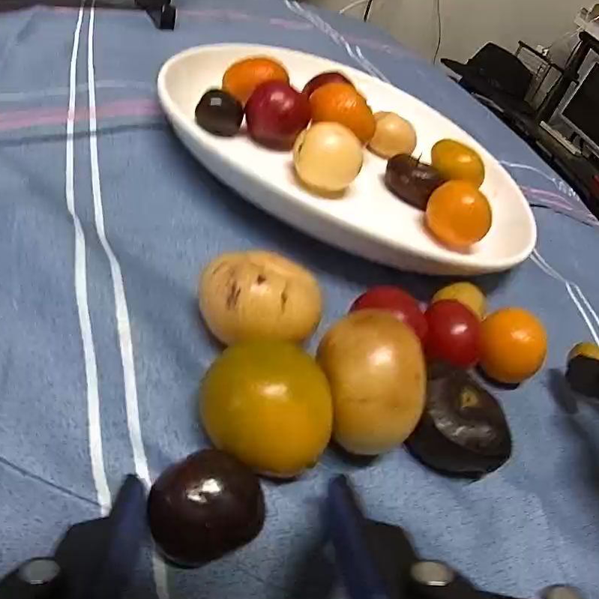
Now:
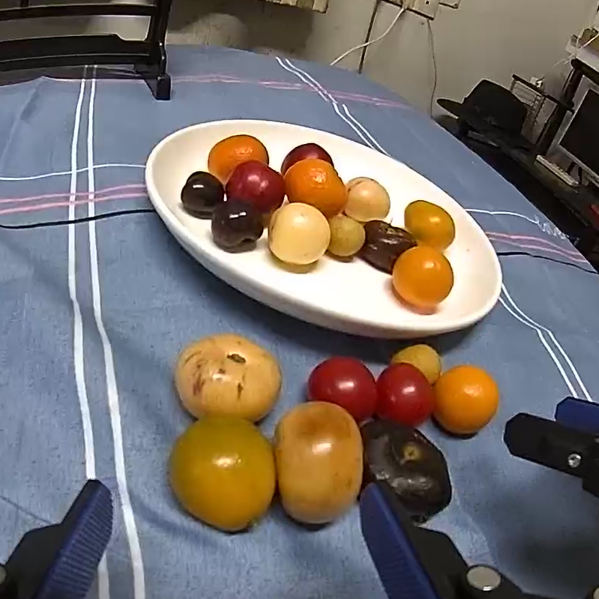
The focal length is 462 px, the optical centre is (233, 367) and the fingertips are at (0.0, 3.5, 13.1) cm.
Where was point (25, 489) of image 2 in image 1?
[11, 436]
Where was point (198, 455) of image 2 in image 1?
[239, 382]
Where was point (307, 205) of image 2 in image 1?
[340, 125]
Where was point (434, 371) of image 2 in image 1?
[480, 311]
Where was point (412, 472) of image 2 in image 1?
[474, 420]
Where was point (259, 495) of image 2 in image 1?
[317, 426]
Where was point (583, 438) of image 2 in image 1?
out of view
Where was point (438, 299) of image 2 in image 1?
[476, 238]
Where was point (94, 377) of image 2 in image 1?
[99, 299]
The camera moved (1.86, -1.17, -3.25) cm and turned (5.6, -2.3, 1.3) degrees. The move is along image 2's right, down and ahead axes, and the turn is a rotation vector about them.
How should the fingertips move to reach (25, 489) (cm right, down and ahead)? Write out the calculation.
In image 1: (11, 436)
Lens distortion: too large to triangulate
Depth by eye ≈ 15.8 cm
Right of the camera ≈ -7.9 cm
Down from the camera ≈ 4.6 cm
From the fingertips = (right, down, depth) - fingertips = (-7.9, 4.6, 15.8) - (0.0, 3.5, 13.1) = (-7.9, 1.1, 2.7) cm
If I closed now, would that point be between the fingertips? no
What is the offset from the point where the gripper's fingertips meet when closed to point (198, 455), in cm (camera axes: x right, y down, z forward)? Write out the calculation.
In image 1: (239, 382)
Lens distortion: small
Corrected for the turn = (239, 382) rotated by (-5.6, 2.3, -1.3) degrees = (259, 427)
Disparity in x = 259 - 198 = 61 px
Pixels from centre = 259 - 233 = 26 px
Depth = (focal length · move right - pixels from centre · move ahead) / disparity = (462 · 1.86 - 26 · (-3.25)) / 61 = (859.32 - (-84.5)) / 61 = 943.82 / 61 = 15.5 cm
Right of the camera = (x - centre x) · depth / focal length = (198 - 233) · 15.5 / 462 = -1.2 cm
Down from the camera = (y - centre y) · depth / focal length = (455 - 367) · 15.5 / 462 = 3.0 cm
From the fingertips = (right, down, depth) - fingertips = (-1.2, 3.0, 15.5) - (0.0, 3.5, 13.1) = (-1.2, -0.5, 2.4) cm
If I closed now, would that point be between the fingertips? no
